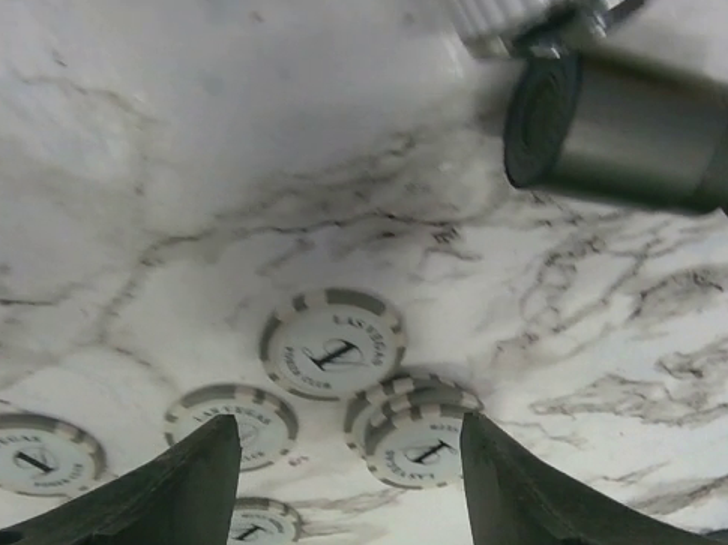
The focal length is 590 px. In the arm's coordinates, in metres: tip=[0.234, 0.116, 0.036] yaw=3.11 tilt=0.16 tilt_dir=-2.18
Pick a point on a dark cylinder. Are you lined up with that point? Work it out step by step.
Dark cylinder: pixel (599, 128)
Where the gripper would land: (344, 358)
Gap right in the picture ~ 0.045 m
Gap up in the picture ~ 0.076 m
Picture right, in the arm's axes = (cos(yaw), sin(yaw)) = (cos(3.11), sin(3.11)) = (-1.000, 0.032)
Picture up, in the arm's axes = (-sin(yaw), cos(yaw)) = (-0.032, -1.000)
Move = gap right * picture right + gap up * picture up = 0.045 * (-1.000, 0.032) + 0.076 * (-0.032, -1.000) = (-0.047, -0.075) m
Goal = tip + move = (0.234, 0.116) + (-0.047, -0.075) = (0.187, 0.041) m
Length of the move = sqrt((-0.047)**2 + (-0.075)**2) = 0.089 m
Lined up (within 0.02 m)? 0.089 >= 0.02, so no
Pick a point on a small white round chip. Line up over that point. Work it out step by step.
Small white round chip: pixel (332, 343)
Where the gripper would land: (344, 358)
Gap right in the picture ~ -0.003 m
Gap up in the picture ~ 0.006 m
Picture right, in the arm's axes = (cos(yaw), sin(yaw)) = (cos(3.11), sin(3.11)) = (-1.000, 0.032)
Picture up, in the arm's axes = (-sin(yaw), cos(yaw)) = (-0.032, -1.000)
Move = gap right * picture right + gap up * picture up = -0.003 * (-1.000, 0.032) + 0.006 * (-0.032, -1.000) = (0.003, -0.006) m
Goal = tip + move = (0.234, 0.116) + (0.003, -0.006) = (0.237, 0.110) m
Length of the move = sqrt(0.003**2 + (-0.006)**2) = 0.007 m
Lined up to begin with (within 0.02 m)? 0.007 < 0.02, so yes
